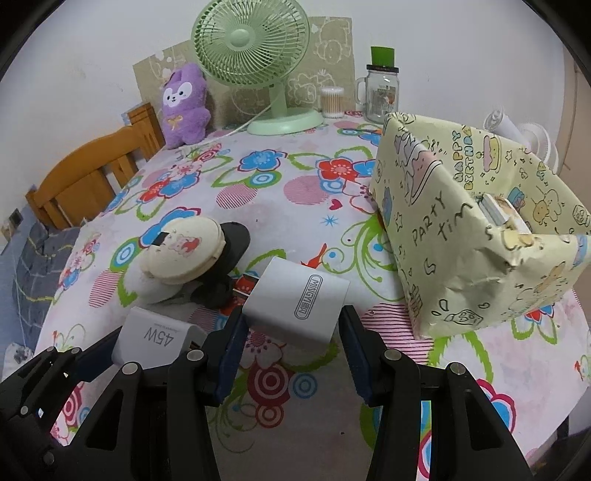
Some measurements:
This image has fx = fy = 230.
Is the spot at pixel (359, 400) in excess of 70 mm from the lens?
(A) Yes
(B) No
(A) Yes
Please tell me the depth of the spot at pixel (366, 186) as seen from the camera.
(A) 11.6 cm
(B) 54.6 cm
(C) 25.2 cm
(C) 25.2 cm
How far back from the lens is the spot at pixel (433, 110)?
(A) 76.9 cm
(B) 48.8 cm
(B) 48.8 cm
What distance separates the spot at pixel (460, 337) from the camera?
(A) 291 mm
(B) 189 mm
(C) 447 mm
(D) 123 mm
(D) 123 mm
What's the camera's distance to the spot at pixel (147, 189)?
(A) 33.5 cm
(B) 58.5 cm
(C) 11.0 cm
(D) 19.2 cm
(A) 33.5 cm
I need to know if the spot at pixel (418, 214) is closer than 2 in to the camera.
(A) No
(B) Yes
(A) No
